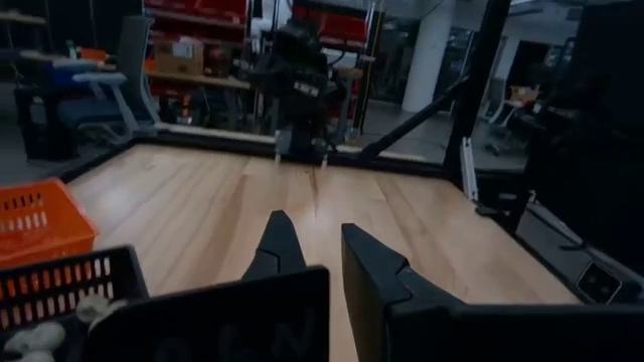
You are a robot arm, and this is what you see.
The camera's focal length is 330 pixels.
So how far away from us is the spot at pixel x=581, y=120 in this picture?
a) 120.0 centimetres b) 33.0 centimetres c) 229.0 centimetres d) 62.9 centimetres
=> d) 62.9 centimetres
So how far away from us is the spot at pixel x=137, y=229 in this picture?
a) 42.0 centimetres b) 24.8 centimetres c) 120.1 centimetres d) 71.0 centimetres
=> a) 42.0 centimetres
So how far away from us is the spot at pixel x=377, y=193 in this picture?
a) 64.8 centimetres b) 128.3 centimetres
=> a) 64.8 centimetres
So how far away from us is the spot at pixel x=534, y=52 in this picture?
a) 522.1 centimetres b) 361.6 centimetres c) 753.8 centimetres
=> b) 361.6 centimetres
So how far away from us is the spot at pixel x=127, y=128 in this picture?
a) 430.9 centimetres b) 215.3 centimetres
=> b) 215.3 centimetres
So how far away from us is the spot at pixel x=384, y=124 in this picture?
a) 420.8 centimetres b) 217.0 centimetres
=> a) 420.8 centimetres
